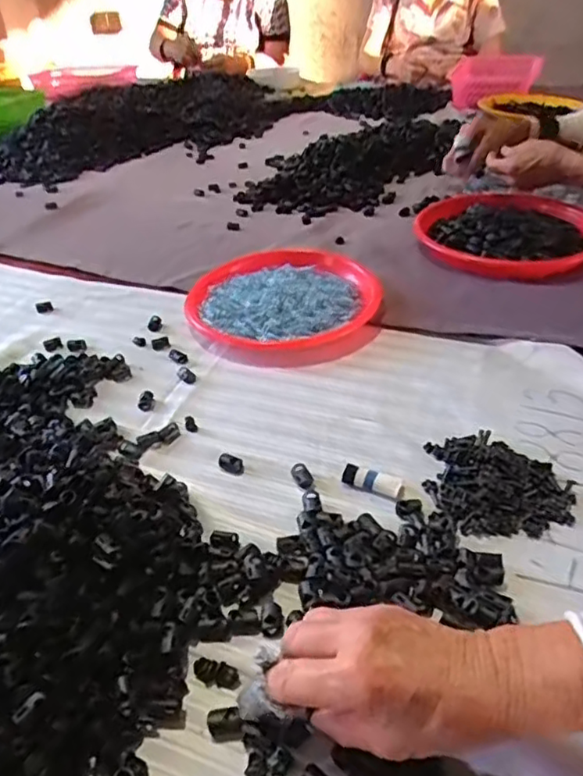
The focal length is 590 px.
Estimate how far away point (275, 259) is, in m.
0.694
